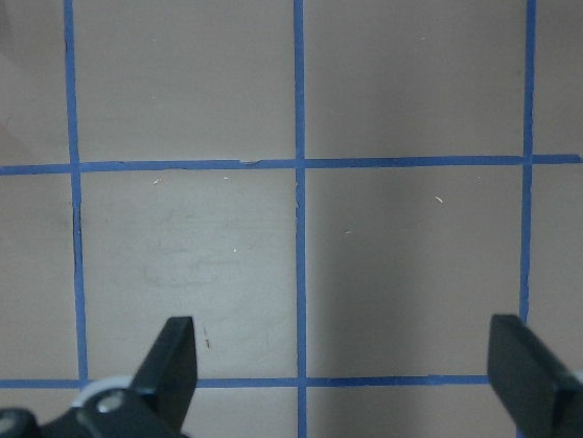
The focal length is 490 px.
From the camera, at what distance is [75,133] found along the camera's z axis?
20.60 inches

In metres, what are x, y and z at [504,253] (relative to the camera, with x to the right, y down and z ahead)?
(0.227, 0.037, 0.517)

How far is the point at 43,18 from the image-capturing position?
1.682ft

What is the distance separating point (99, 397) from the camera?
10.0 cm

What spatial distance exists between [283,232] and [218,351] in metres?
0.15

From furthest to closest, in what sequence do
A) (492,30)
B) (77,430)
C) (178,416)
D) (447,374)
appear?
(447,374) > (492,30) > (178,416) > (77,430)

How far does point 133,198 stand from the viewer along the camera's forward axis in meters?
0.53

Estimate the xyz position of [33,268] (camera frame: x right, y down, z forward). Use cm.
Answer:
(-27.9, 5.3, 54.0)

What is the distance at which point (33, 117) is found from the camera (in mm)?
523

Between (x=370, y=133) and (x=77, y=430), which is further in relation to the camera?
(x=370, y=133)

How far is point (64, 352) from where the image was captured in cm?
54.8

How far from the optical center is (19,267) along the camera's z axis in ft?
1.77

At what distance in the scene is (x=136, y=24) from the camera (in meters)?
0.51

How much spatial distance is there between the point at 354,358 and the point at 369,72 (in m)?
0.31

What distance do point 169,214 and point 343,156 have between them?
19.5 centimetres

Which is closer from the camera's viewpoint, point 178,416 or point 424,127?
point 178,416

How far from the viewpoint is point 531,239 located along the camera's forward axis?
0.51 meters

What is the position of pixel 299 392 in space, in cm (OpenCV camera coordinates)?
(0.9, 19.0, 54.1)

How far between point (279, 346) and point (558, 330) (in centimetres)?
30.3

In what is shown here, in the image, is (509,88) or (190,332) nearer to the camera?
(190,332)

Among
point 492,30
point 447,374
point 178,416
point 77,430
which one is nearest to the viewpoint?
point 77,430

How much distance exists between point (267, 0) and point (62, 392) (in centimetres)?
48.0

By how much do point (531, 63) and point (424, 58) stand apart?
0.11 metres
